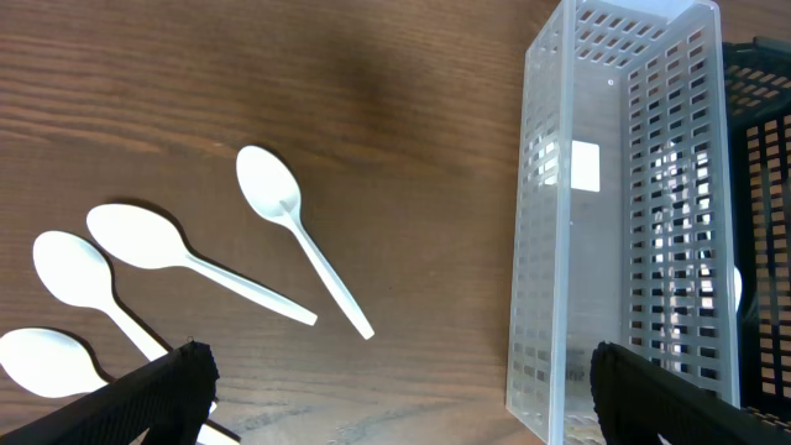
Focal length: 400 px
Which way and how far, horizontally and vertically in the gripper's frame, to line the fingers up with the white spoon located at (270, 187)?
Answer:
You'd move 9.8 centimetres to the left and 3.7 centimetres down.
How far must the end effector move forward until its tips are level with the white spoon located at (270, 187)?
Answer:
21.4 centimetres in the pointing direction.
